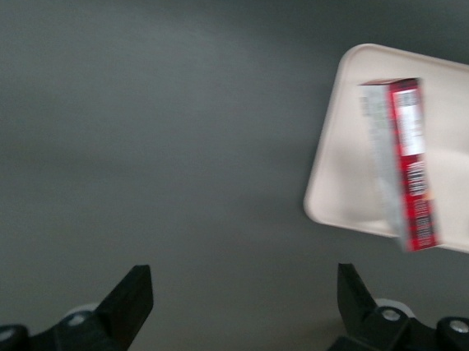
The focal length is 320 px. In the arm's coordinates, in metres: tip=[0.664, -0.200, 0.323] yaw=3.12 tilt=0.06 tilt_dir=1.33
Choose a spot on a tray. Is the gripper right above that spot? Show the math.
Tray: pixel (341, 188)
Going straight down, the gripper lands at: (258, 151)
Offset right in the image ≈ 0.125 m
Offset up in the image ≈ -0.059 m
Image right, in the arm's axes = (cos(yaw), sin(yaw)) = (cos(3.12), sin(3.12)) = (-1.000, 0.022)
Image up, in the arm's axes = (-sin(yaw), cos(yaw)) = (-0.022, -1.000)
Move = offset right * image right + offset up * image up = 0.125 * (-1.000, 0.022) + (-0.059) * (-0.022, -1.000) = (-0.124, 0.062) m
Target = tip + move = (0.664, -0.200) + (-0.124, 0.062) = (0.540, -0.138) m
Length of the move = sqrt((-0.124)^2 + 0.062^2) = 0.139 m
Lined up (within 0.02 m)? 0.139 >= 0.02, so no
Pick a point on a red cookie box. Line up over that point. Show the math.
Red cookie box: pixel (411, 163)
Going straight down, the gripper lands at: (258, 151)
Offset right in the image ≈ 0.162 m
Offset up in the image ≈ 0.012 m (measured in the arm's xy plane; from this camera angle, the point appears below the landing spot)
Image right, in the arm's axes = (cos(yaw), sin(yaw)) = (cos(3.12), sin(3.12)) = (-1.000, 0.022)
Image up, in the arm's axes = (-sin(yaw), cos(yaw)) = (-0.022, -1.000)
Move = offset right * image right + offset up * image up = 0.162 * (-1.000, 0.022) + 0.012 * (-0.022, -1.000) = (-0.162, -0.008) m
Target = tip + move = (0.664, -0.200) + (-0.162, -0.008) = (0.502, -0.208) m
Length of the move = sqrt((-0.162)^2 + (-0.008)^2) = 0.162 m
Lined up already (within 0.02 m)? 0.162 >= 0.02, so no
